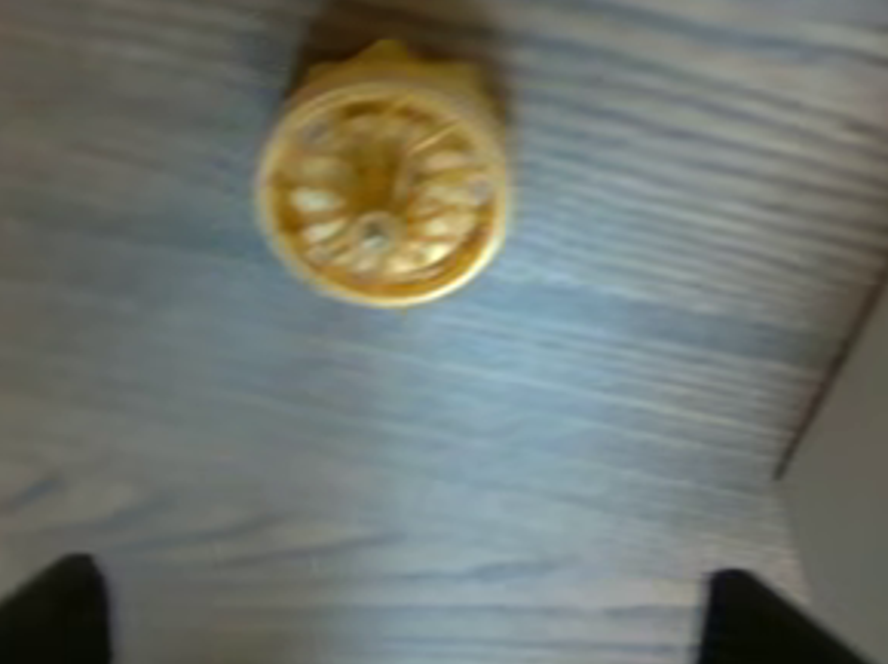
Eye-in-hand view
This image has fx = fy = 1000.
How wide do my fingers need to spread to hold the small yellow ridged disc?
about 4.8 centimetres

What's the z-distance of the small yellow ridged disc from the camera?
about 19.2 centimetres

